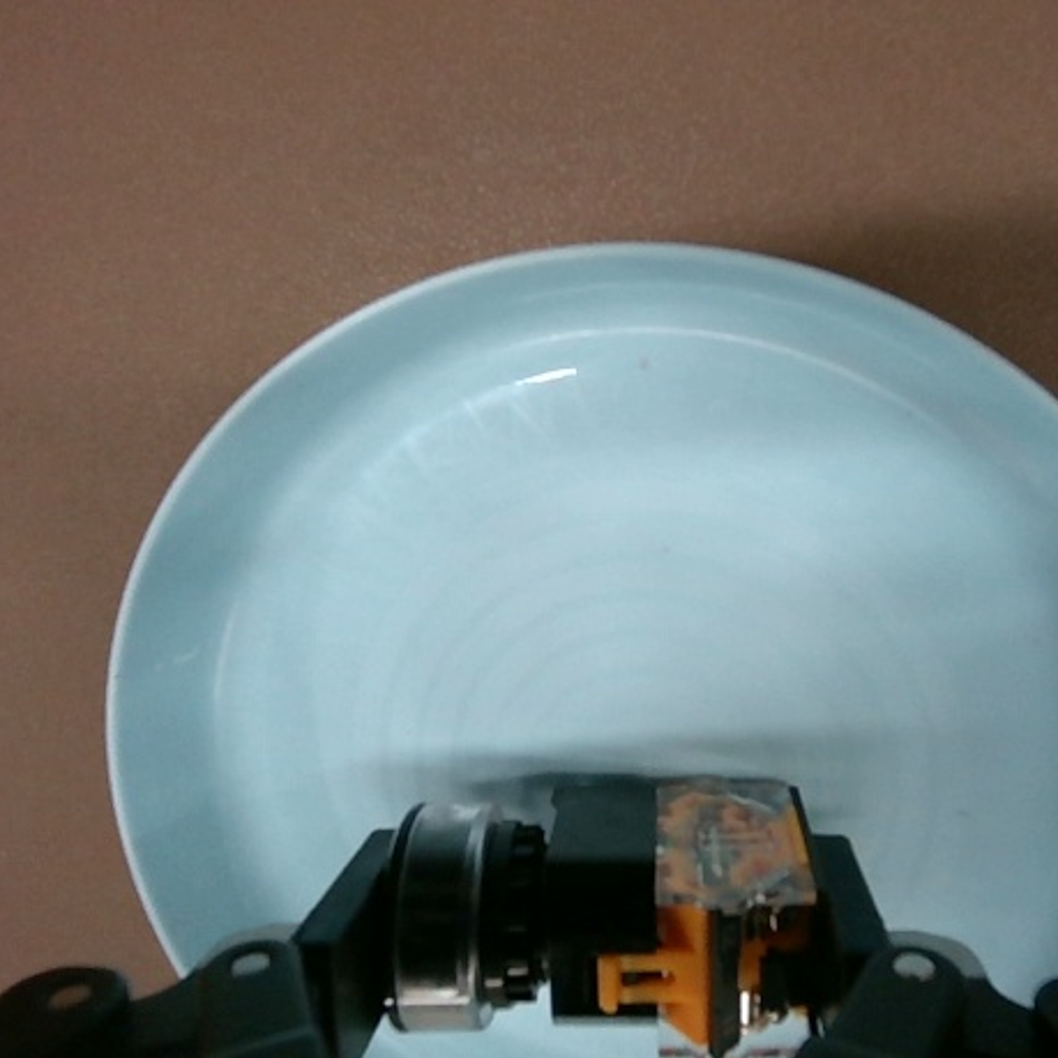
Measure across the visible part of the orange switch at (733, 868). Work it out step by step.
Actual size ≈ 4.1 cm
Edges: (676, 1031), (765, 781)
Size in the image = √((765 - 676)² + (1031 - 781)²) = 265 px
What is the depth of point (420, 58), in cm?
13.6
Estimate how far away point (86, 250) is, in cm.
15.1
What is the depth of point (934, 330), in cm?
12.0
